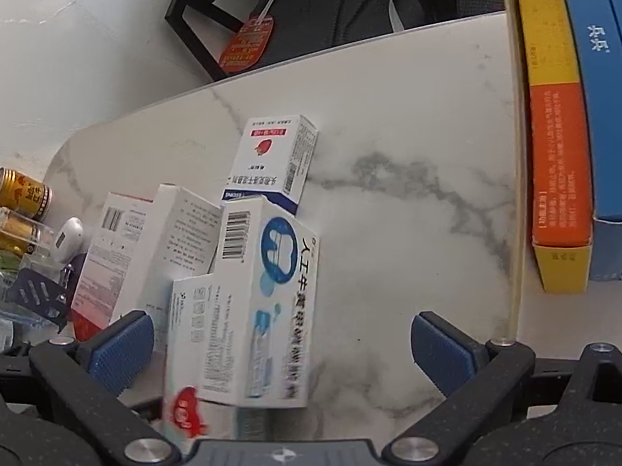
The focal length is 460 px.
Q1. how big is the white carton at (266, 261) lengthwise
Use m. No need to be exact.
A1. Somewhere around 0.13 metres.

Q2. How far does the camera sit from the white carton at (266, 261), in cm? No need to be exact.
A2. It's 28 centimetres away.

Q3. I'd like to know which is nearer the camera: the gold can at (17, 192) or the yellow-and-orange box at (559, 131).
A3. The yellow-and-orange box sits closer.

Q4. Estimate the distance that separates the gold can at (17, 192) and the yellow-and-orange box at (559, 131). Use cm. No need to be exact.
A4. About 67 centimetres.

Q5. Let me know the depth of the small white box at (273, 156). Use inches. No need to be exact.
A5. Depth: 14 inches.

